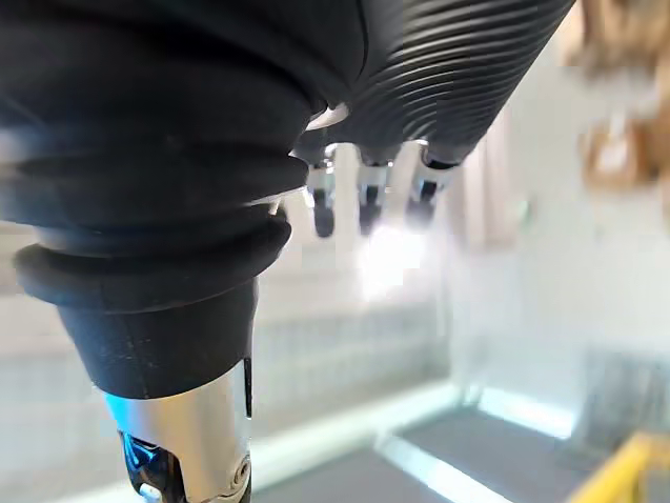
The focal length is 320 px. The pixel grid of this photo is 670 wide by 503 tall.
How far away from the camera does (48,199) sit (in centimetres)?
4.2

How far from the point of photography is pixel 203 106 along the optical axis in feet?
0.148

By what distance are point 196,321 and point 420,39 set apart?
68mm

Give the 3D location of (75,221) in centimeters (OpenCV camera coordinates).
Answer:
(-3.6, -0.4, 4.3)

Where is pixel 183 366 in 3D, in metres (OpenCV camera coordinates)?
(-0.030, 0.023, 0.062)

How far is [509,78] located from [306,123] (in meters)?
0.046

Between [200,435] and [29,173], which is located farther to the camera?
[200,435]

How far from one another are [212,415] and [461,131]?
92mm

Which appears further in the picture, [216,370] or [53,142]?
[216,370]

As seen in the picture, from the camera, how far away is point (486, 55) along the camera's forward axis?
64mm

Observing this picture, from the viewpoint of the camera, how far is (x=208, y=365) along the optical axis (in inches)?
2.53

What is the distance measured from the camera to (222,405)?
7.0 centimetres

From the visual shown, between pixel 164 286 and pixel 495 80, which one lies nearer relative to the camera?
pixel 164 286

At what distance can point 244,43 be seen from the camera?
0.044 m

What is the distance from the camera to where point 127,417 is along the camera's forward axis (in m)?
0.065

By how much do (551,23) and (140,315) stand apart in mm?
117

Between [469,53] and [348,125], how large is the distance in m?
0.028

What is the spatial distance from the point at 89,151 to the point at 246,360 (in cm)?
5.4

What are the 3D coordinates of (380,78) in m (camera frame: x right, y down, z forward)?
(0.009, -0.036, 0.068)

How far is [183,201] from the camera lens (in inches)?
1.82

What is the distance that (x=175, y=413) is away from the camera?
2.54 inches
